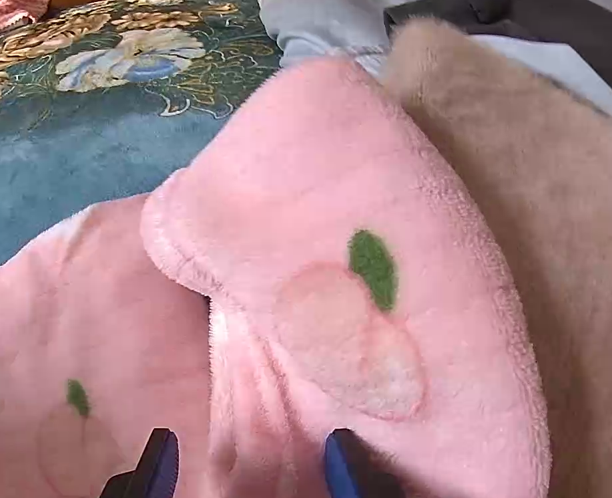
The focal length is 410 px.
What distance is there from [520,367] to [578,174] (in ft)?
0.300

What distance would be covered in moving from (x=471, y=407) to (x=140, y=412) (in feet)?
0.429

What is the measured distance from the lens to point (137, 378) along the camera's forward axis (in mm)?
159

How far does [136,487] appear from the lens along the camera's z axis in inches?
2.94

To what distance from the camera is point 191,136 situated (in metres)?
0.356

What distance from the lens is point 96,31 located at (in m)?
0.532

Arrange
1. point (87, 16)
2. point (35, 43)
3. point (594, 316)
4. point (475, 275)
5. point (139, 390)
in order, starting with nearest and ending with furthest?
point (475, 275) → point (594, 316) → point (139, 390) → point (35, 43) → point (87, 16)

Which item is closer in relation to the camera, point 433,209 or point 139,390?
point 433,209

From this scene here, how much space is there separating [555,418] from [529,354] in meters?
0.044

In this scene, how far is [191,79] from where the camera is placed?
0.433m

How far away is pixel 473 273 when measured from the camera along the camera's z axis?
0.096 meters

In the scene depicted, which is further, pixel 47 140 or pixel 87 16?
pixel 87 16

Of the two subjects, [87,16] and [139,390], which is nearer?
[139,390]

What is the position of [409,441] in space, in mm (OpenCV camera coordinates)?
(29, 49, 98)

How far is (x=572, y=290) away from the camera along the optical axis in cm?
12.0

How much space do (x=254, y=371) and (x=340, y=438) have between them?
0.037 metres

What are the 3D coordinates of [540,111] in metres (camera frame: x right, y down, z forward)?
(0.095, -0.059, 0.140)

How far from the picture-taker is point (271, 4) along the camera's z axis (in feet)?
1.636

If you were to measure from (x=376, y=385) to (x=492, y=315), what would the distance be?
0.116 feet

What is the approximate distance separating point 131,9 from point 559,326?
774 millimetres

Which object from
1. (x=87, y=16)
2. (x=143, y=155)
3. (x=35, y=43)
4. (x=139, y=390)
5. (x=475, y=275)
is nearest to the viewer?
(x=475, y=275)

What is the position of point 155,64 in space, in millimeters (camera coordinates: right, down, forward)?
(-176, -241, 457)

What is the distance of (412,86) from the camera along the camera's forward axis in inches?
5.48
